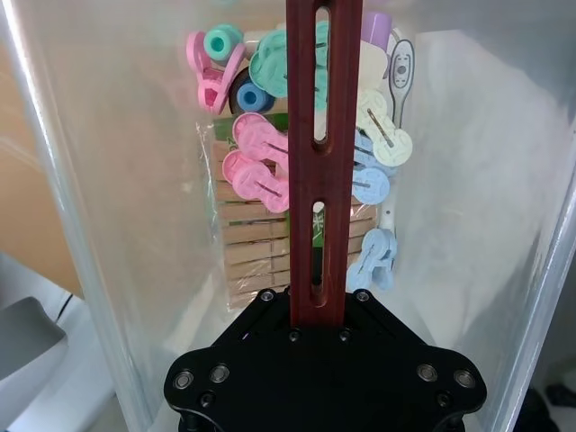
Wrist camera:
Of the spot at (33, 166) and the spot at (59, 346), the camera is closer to the spot at (33, 166).
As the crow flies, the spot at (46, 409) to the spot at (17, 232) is 545 millimetres.
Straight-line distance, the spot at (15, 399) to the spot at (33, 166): 320 millimetres.
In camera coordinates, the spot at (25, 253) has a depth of 465 millimetres.
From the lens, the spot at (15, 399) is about 480 millimetres away.
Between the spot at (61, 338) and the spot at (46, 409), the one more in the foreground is the spot at (61, 338).
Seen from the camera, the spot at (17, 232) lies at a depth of 460 millimetres.
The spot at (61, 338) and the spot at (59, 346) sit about 10 millimetres from each other.
